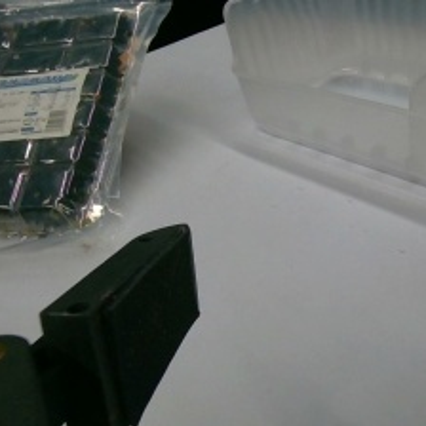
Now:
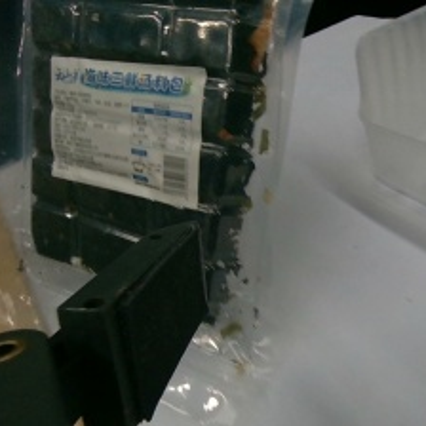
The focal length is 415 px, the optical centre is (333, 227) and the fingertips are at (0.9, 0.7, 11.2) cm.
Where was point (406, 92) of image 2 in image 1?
[276, 53]
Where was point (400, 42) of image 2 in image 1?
[265, 14]
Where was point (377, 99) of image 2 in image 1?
[249, 60]
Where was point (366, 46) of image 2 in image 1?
[233, 14]
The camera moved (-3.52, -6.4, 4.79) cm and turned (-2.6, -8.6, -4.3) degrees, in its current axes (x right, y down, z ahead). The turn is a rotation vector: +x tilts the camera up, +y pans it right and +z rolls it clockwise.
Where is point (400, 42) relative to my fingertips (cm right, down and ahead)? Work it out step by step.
In image 1: (265, 14)
Lens distortion: small
Without the rotation = (265, 14) rotated by (2.6, 8.6, 4.3) degrees = (344, -10)
Parallax in x = 344 - 400 = -56 px
Pixels from centre = 344 - 333 = 11 px
Depth = (focal length · move right - pixels from centre · move ahead) / parallax = (415 · (-3.52) - 11 · 4.79) / (-56) = (-1460.8 - 52.69) / (-56) = -1513.49 / (-56) = 27.0 cm
Right of the camera = (x - centre x) · depth / focal length = (400 - 333) · 27.0 / 415 = 4.4 cm
Down from the camera = (y - centre y) · depth / focal length = (42 - 227) · 27.0 / 415 = -12.0 cm
From the fingertips = (right, down, depth) - fingertips = (4.4, -12.0, 27.0) - (0.9, 0.7, 11.2) = (3.5, -12.7, 15.8) cm
Would the fingertips close on that exact spot? no
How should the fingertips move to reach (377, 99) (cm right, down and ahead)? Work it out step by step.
In image 1: (249, 60)
Lens distortion: small
Without the rotation = (249, 60) rotated by (2.6, 8.6, 4.3) degrees = (325, 37)
Parallax in y = 37 - 99 = -62 px
Pixels from centre = 37 - 227 = -190 px
Depth = (focal length · move down - pixels from centre · move ahead) / parallax = (415 · (-6.4) - (-190) · 4.79) / (-62) = (-2656 - (-910.1)) / (-62) = -1745.9 / (-62) = 28.2 cm
Right of the camera = (x - centre x) · depth / focal length = (377 - 333) · 28.2 / 415 = 3.0 cm
Down from the camera = (y - centre y) · depth / focal length = (99 - 227) · 28.2 / 415 = -8.7 cm
From the fingertips = (right, down, depth) - fingertips = (3.0, -8.7, 28.2) - (0.9, 0.7, 11.2) = (2.1, -9.4, 17.0) cm
Would the fingertips close on that exact spot? no
